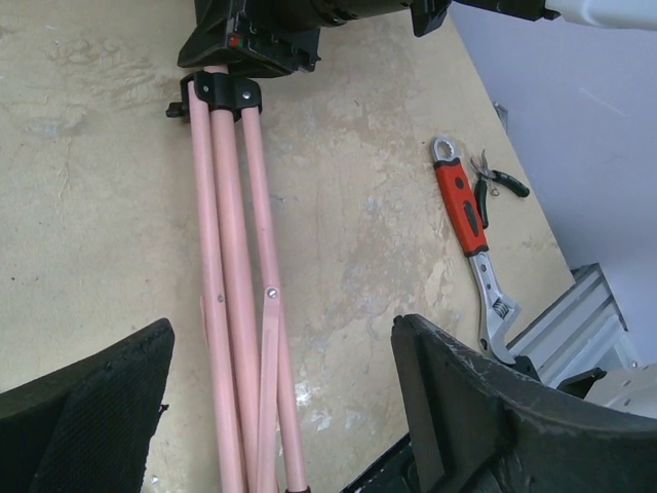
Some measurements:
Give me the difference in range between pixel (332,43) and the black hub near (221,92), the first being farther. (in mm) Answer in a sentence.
Measured from the camera, pixel (332,43) sits behind the black hub near (221,92) by 132 mm.

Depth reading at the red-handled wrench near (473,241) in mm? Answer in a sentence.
The picture puts the red-handled wrench near (473,241) at a depth of 478 mm.

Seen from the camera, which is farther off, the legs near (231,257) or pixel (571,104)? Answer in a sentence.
When the legs near (231,257) and pixel (571,104) are compared by camera distance, the farther is pixel (571,104).

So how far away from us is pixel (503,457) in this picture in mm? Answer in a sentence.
The estimated depth of pixel (503,457) from the camera is 79 mm.

